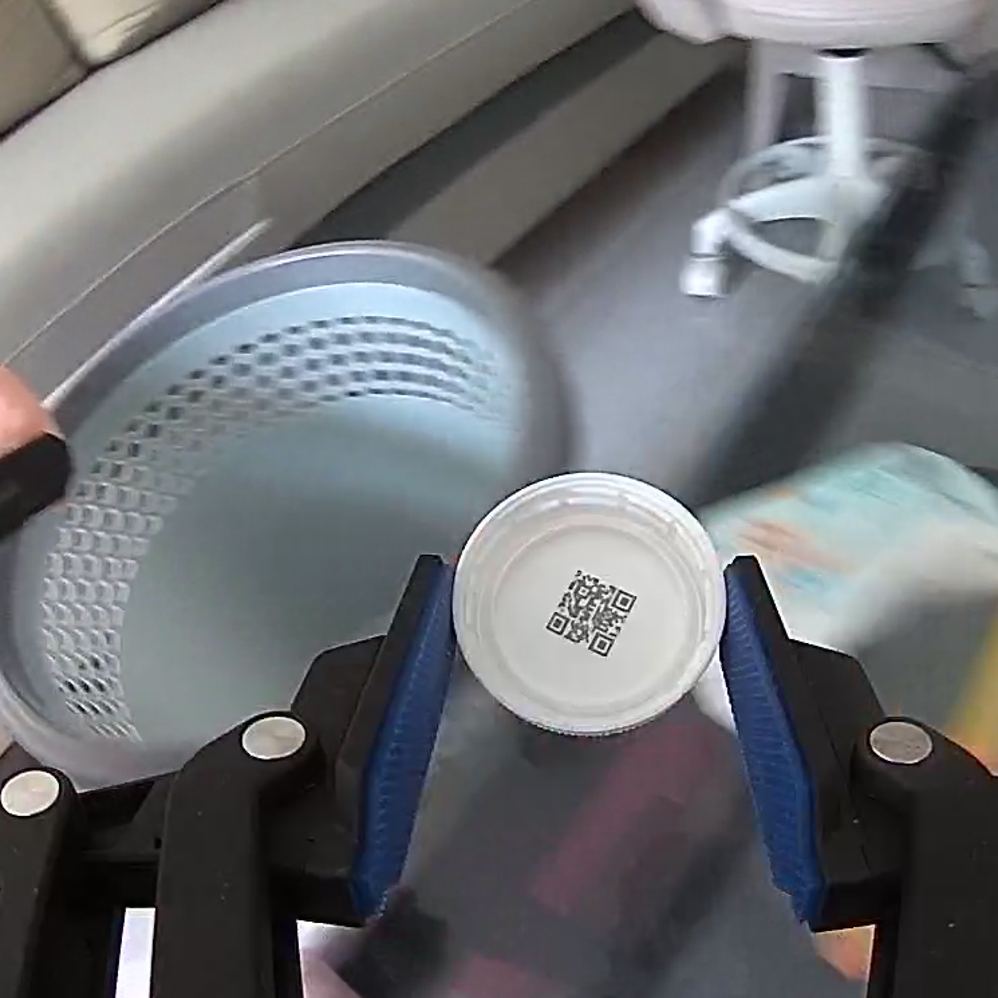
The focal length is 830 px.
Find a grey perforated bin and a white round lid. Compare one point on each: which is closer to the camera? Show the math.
Grey perforated bin: pixel (308, 421), depth ~ 42.8 cm
White round lid: pixel (591, 596), depth ~ 12.3 cm
Compare the depths: 12.3 < 42.8
Closer to the camera: white round lid
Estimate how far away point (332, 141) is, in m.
0.63
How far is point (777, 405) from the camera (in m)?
0.29
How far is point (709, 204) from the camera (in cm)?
112.4
